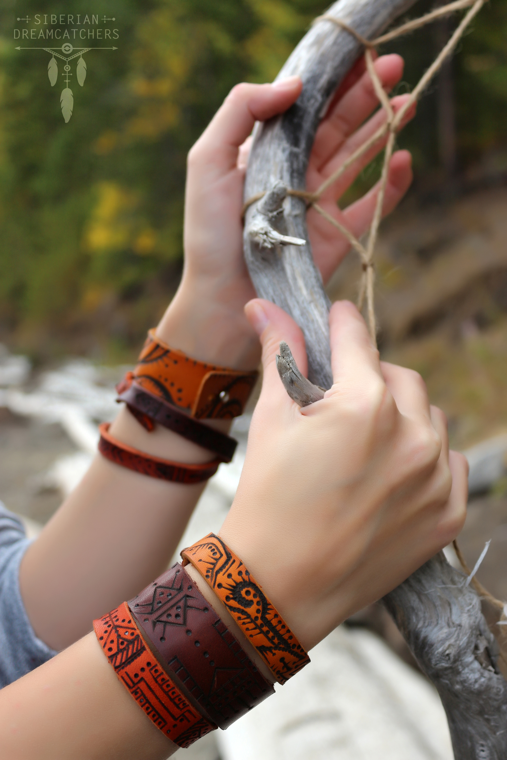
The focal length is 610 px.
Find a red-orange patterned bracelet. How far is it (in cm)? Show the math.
Pixel: (248, 606)
Edge pixels: (199, 542), (296, 671)
Size in pixels = √((296 − 199)² + (671 − 542)²) = 161 px
Actual size ≈ 6.0 cm
Distance from the camera = focal length × actual size ÷ size in pixels = 610 × 6.0 ÷ 161 = 22.7 cm
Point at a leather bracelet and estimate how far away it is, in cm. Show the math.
Pixel: (197, 648)
Edge pixels: (150, 584), (246, 712)
Size in pixels = √((246 − 150)² + (712 − 584)²) = 160 px
Actual size ≈ 6.0 cm
Distance from the camera = focal length × actual size ÷ size in pixels = 610 × 6.0 ÷ 160 = 22.9 cm
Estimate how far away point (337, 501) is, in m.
0.22
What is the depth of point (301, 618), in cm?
22.8
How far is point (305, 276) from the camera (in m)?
0.32
